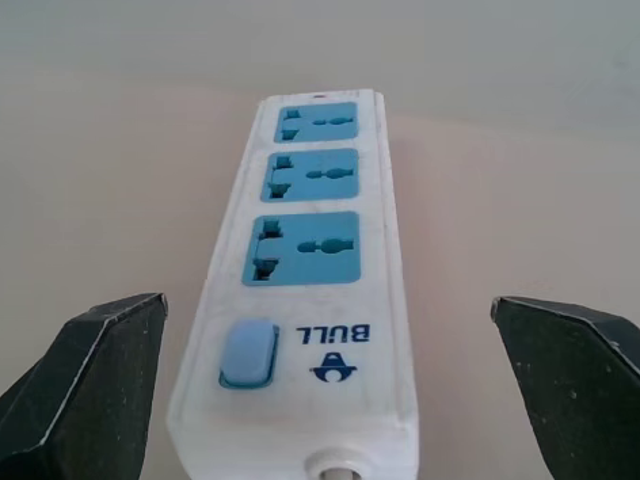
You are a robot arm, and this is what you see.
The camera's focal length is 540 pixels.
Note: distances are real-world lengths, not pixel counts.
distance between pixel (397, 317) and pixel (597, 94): 9.1 inches
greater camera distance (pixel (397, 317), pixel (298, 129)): Pixel (298, 129)
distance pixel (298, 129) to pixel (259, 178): 1.5 inches
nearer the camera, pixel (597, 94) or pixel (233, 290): Pixel (233, 290)
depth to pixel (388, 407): 4.5 inches
